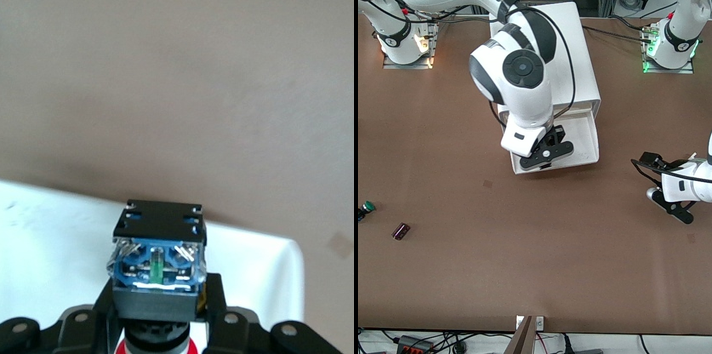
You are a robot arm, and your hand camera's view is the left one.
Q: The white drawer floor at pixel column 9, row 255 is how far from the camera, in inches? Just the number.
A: 11.3
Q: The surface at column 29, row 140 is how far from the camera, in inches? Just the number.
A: 15.9
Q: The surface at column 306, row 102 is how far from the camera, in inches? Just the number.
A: 14.7
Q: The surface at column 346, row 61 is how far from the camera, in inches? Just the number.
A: 14.3
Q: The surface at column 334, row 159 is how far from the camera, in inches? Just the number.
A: 14.8
